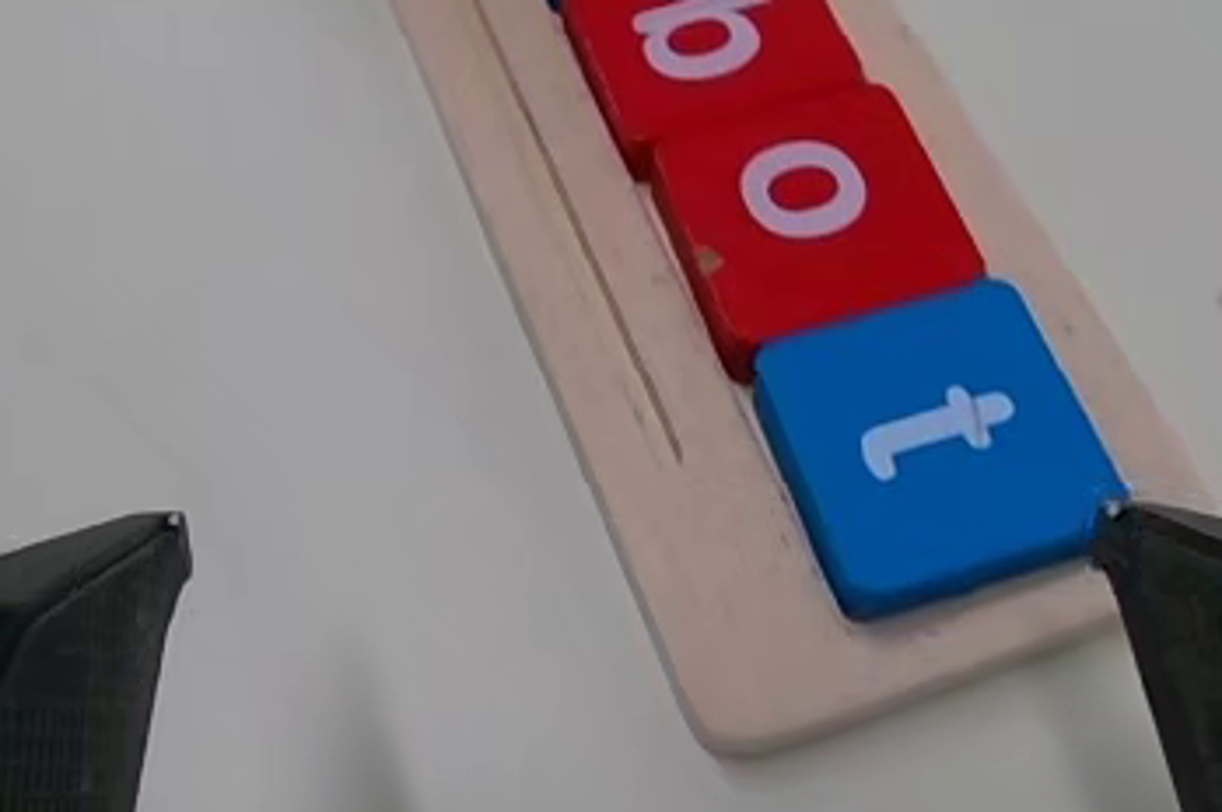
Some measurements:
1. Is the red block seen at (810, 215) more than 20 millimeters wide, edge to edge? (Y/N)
Y.
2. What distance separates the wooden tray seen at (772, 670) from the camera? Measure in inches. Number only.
5.8
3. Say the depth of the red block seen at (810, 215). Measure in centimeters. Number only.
16.3
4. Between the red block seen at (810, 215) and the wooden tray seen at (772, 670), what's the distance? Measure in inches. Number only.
2.1
